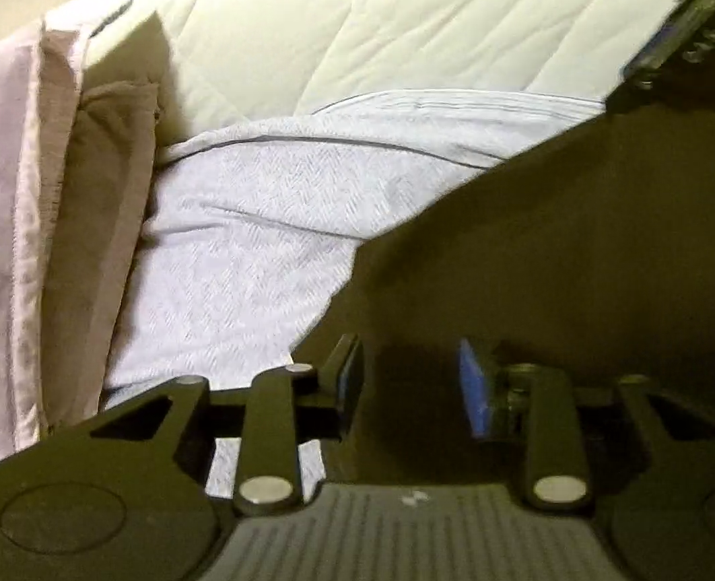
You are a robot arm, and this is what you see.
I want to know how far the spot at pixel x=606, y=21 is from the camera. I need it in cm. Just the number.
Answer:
31.1
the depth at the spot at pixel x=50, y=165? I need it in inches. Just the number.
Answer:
14.4
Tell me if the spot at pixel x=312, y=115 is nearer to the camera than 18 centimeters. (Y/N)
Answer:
N
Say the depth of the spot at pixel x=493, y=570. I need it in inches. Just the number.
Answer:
2.0
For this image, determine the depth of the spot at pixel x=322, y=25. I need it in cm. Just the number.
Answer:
38.3
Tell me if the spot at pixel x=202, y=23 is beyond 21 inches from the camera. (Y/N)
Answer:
N
